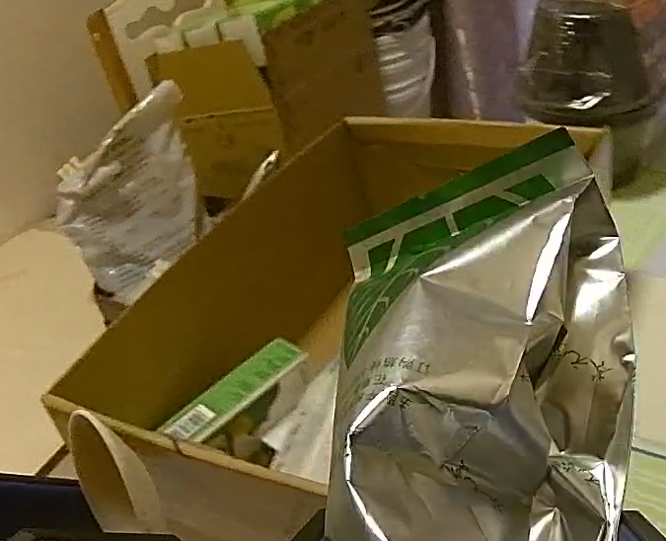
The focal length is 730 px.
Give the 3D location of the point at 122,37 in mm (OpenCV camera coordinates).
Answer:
(-444, -479, 1424)

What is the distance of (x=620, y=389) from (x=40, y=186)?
1.779 m

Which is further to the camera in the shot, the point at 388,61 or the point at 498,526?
the point at 388,61

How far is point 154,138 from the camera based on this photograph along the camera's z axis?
1.209 m

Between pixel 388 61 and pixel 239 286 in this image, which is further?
pixel 388 61

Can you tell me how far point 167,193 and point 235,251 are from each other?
0.793 m

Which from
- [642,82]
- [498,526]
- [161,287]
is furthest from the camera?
[642,82]

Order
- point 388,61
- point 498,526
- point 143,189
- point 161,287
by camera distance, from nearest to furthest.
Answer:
point 498,526, point 161,287, point 143,189, point 388,61

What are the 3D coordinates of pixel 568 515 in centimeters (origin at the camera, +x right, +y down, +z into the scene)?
(3.8, 4.0, 11.2)

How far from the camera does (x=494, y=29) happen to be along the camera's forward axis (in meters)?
1.719

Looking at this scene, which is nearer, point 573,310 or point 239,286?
point 573,310

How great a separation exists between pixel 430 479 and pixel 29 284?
1.478m

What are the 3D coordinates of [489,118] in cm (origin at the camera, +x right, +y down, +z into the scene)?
(39.9, -40.1, 186.9)

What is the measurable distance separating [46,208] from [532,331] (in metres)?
1.789

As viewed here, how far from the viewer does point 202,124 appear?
131.9 cm

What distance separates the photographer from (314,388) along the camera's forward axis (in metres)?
0.439

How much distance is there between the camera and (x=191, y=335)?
462 mm

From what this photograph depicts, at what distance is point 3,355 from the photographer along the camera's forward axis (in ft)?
4.065

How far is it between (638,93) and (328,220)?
29.0 cm

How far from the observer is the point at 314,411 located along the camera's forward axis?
0.422 metres

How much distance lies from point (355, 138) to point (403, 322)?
0.468m

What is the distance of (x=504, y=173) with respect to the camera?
149 millimetres

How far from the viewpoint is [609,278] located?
0.439 ft
